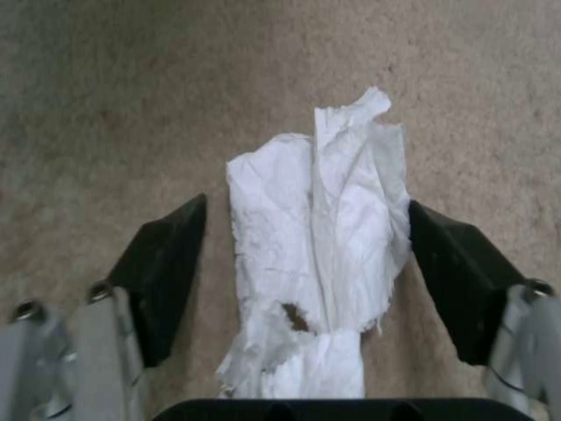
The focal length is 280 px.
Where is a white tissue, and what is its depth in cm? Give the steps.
Pixel: (320, 217)
Edges: (236, 239), (409, 247)
Apparent span = sqrt((409 - 236)^2 + (247 - 239)^2) = 173 px
Actual span: about 7.7 cm
Distance = focal length * actual span / apparent span = 280 * 7.7 / 173 = 12.5 cm
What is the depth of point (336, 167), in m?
0.128
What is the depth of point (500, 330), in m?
0.081
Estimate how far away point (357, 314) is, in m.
0.111
